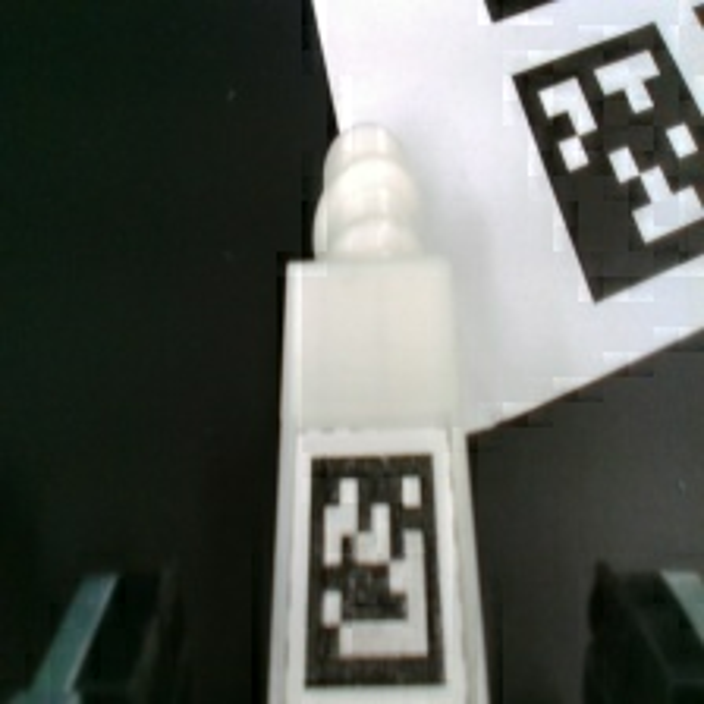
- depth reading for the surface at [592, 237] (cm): 13
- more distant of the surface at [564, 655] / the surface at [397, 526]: surface at [564, 655]
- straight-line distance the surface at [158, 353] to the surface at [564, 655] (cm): 10
